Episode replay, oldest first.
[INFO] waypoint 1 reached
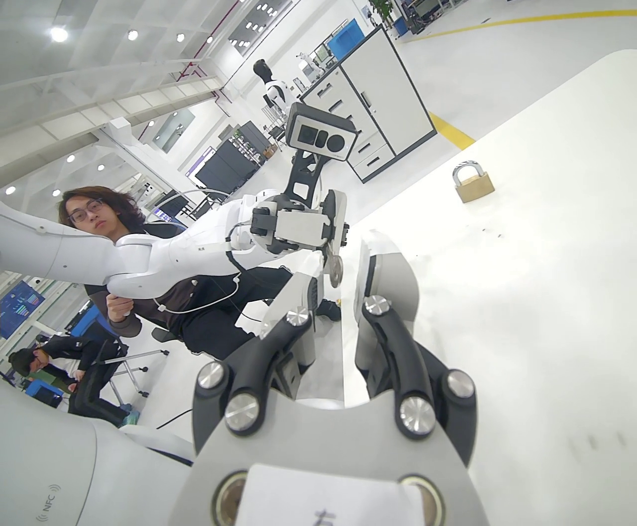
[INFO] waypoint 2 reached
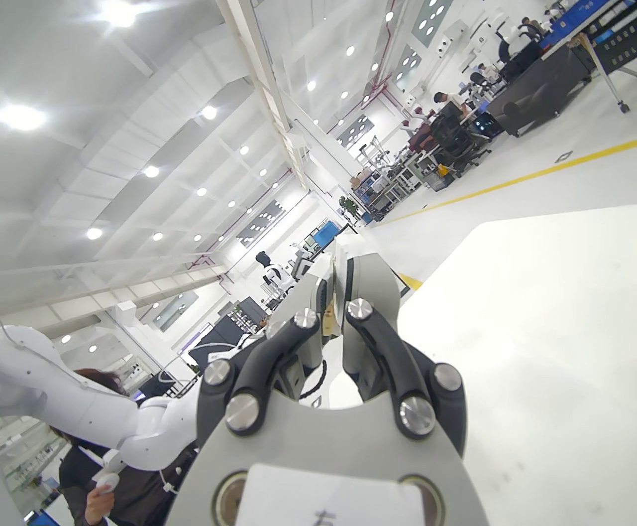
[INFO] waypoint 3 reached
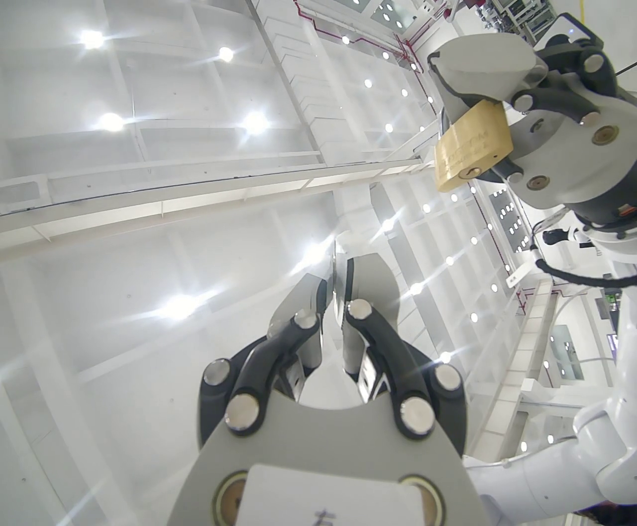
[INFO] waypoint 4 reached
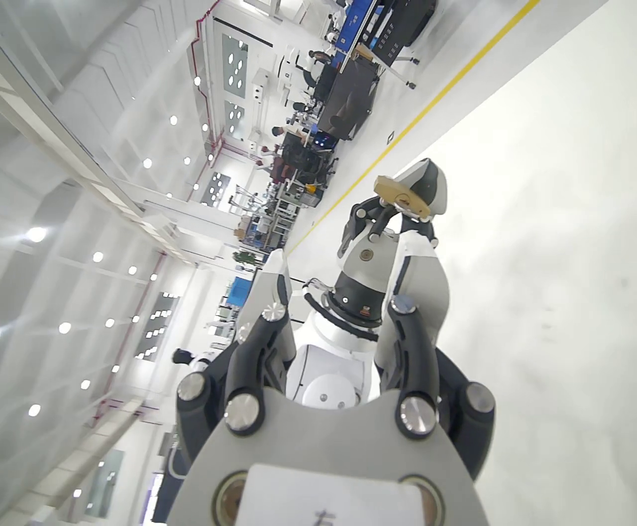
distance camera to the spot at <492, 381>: 25.5 centimetres
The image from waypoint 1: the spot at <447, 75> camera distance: 267.9 centimetres
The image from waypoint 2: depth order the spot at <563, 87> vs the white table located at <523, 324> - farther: the spot at <563, 87>
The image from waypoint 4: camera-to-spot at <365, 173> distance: 291.9 centimetres
